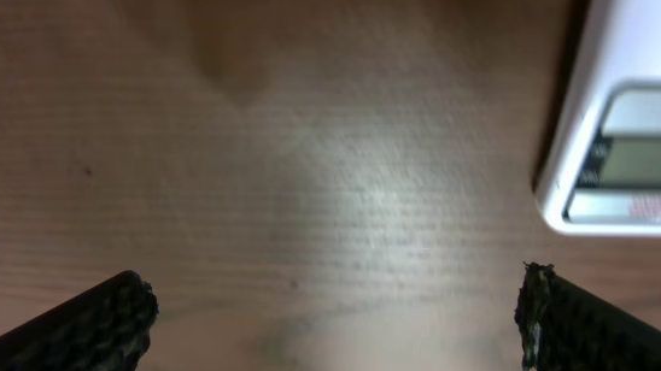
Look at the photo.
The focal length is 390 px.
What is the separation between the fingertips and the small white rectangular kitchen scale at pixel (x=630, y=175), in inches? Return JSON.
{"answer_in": 4.4}
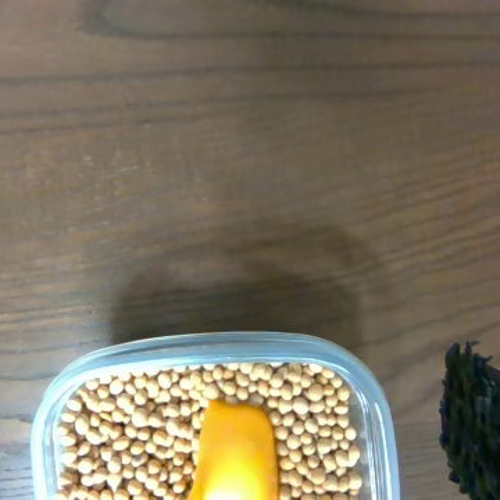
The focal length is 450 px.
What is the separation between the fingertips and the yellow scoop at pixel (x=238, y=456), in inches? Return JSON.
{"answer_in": 4.3}
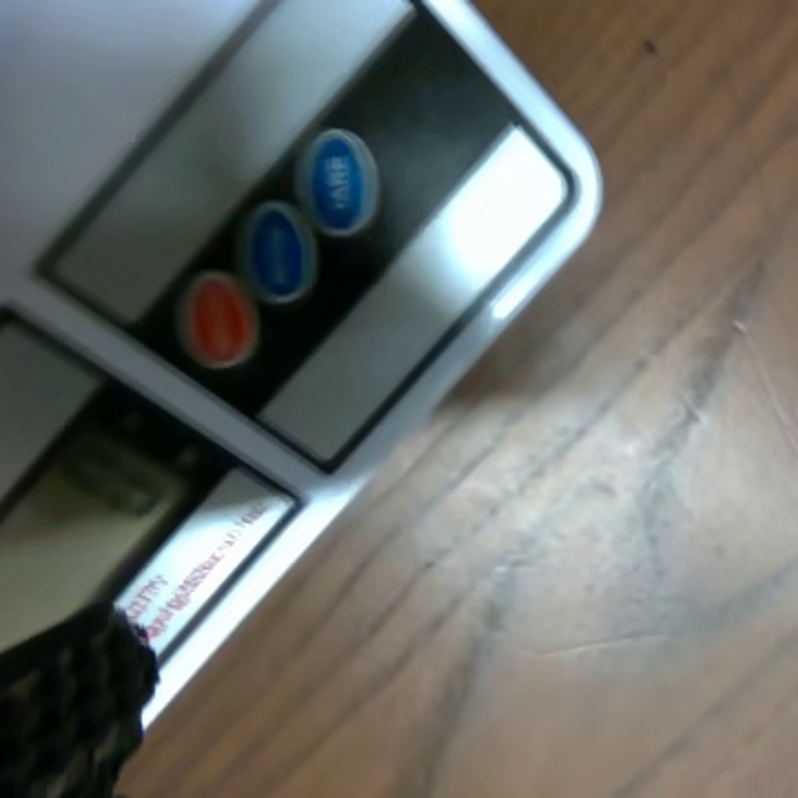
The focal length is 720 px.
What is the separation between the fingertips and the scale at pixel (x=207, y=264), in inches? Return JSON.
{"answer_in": 2.8}
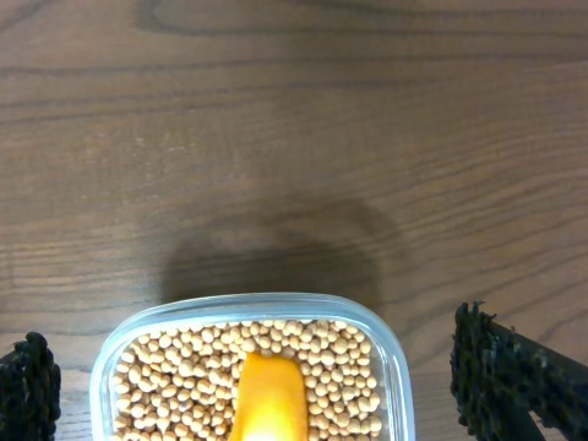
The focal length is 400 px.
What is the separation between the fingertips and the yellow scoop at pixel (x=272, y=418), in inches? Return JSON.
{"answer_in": 4.3}
